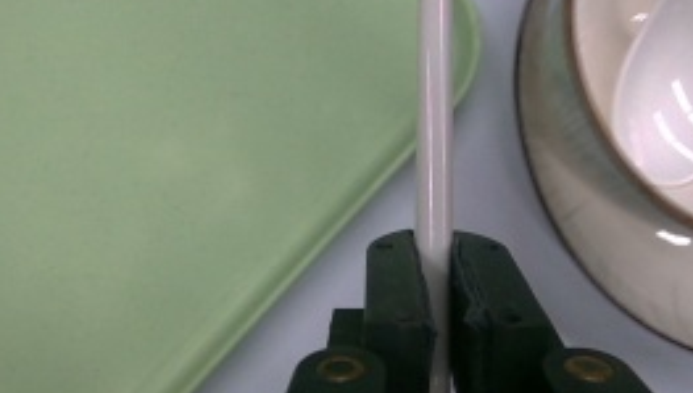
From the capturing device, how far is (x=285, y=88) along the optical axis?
208 mm

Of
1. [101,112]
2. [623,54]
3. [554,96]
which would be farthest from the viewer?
[101,112]

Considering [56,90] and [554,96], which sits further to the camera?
[56,90]

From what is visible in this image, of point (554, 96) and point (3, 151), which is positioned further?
point (3, 151)

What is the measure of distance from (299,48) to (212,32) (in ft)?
0.101

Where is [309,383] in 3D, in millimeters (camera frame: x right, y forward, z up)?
(-4, 66, -22)

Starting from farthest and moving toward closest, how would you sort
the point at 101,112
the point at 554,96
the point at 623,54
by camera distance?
the point at 101,112
the point at 623,54
the point at 554,96

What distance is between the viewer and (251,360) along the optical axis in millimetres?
197

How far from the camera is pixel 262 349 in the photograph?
198 mm

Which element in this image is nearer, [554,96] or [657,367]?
[554,96]

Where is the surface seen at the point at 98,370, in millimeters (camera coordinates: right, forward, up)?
(-83, 193, -58)

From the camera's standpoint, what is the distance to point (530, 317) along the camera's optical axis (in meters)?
0.074

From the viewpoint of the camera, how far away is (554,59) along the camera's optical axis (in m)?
0.154

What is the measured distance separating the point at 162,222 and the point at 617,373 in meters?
0.165

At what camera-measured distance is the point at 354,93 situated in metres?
0.209

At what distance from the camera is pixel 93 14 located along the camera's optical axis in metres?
0.210

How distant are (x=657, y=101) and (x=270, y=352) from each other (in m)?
0.155

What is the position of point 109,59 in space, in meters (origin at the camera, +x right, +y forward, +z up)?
(-0.081, 0.208, 0.047)

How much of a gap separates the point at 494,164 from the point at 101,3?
150mm

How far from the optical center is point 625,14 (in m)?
0.179

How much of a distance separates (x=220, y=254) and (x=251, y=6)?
0.291ft

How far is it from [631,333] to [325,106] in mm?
140

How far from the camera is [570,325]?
203 millimetres
